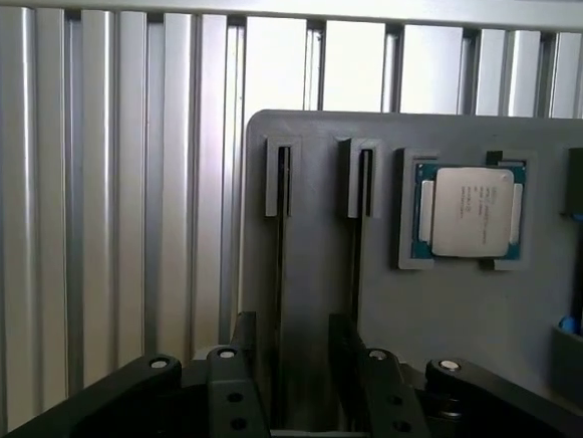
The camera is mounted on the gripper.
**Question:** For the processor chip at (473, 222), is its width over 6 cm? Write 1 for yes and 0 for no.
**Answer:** 0

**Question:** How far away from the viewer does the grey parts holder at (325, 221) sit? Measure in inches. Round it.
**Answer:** Approximately 8 in.

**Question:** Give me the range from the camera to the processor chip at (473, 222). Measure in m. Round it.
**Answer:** Approximately 0.18 m.

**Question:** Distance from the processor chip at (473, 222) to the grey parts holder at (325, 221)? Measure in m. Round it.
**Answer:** Approximately 0.07 m.

